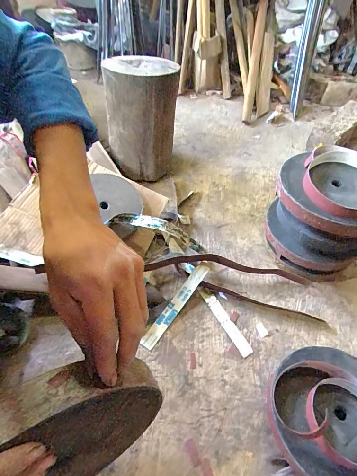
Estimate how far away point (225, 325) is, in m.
0.608
